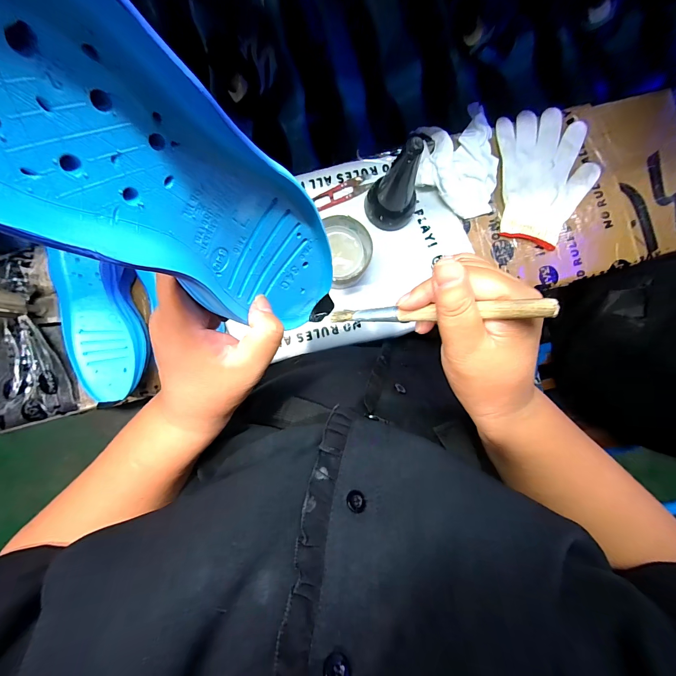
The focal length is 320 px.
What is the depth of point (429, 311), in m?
0.207
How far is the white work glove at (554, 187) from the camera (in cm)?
45.0
